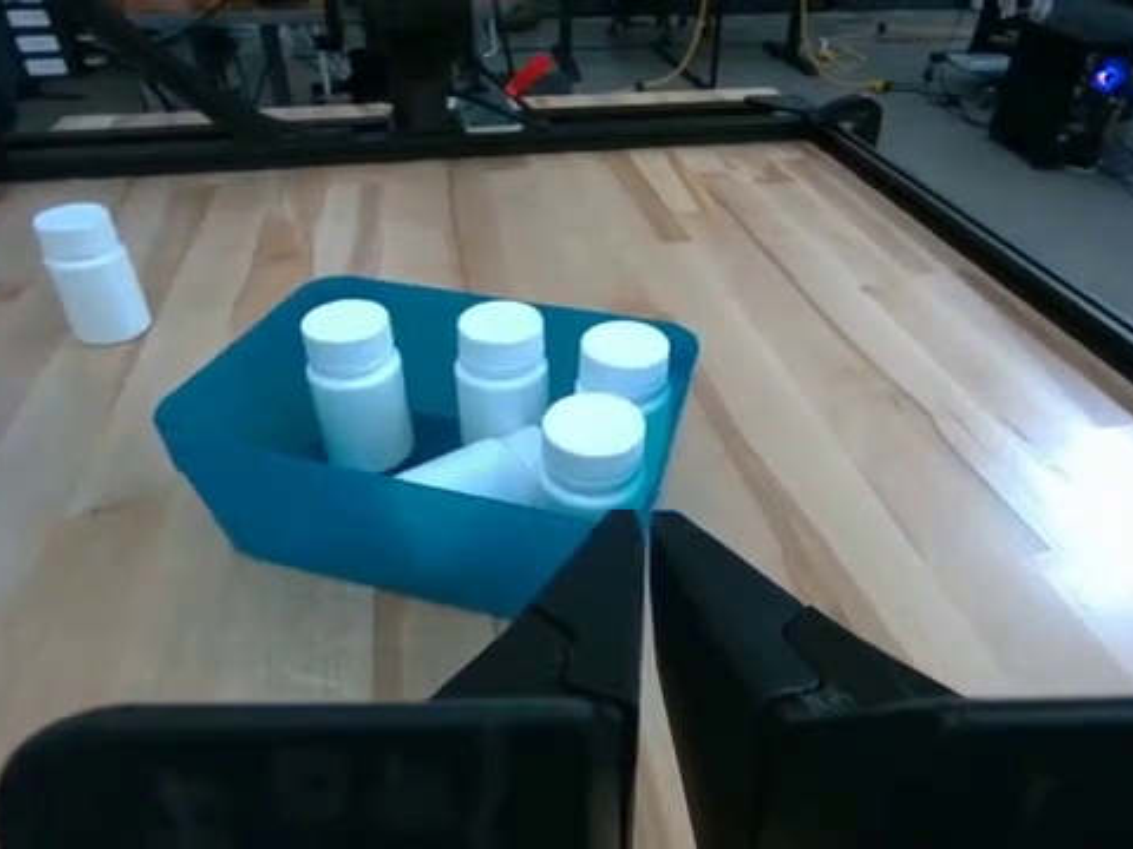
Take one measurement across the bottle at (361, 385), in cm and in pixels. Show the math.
Actual size ≈ 3.7 cm
Opposite edges: (312, 393), (401, 379)
Size in pixels = √((401 − 312)² + (393 − 379)²) = 90 px
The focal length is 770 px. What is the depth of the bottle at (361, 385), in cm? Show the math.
Depth = focal length × actual size / size in pixels = 770 × 3.7 / 90 = 31.7 cm
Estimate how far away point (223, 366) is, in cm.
29.0
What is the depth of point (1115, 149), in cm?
320.1
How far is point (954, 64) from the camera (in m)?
3.825
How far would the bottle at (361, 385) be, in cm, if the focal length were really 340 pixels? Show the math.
Depth = focal length × actual size / size in pixels = 340 × 3.7 / 90 = 14.0 cm
